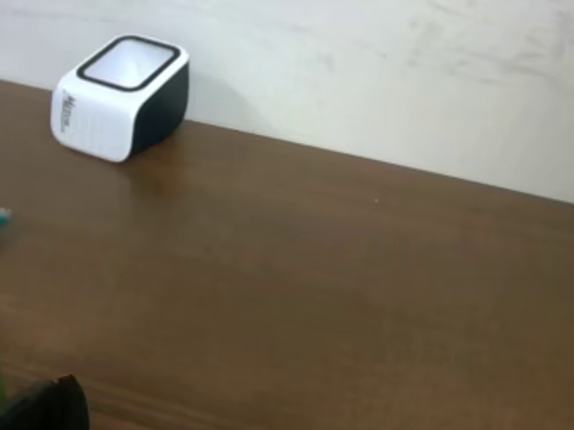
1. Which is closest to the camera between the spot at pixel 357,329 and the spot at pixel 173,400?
the spot at pixel 173,400
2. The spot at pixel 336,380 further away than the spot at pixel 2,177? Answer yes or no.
no
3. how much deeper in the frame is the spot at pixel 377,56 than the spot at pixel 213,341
around 22.9 cm
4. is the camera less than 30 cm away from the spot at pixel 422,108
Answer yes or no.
no
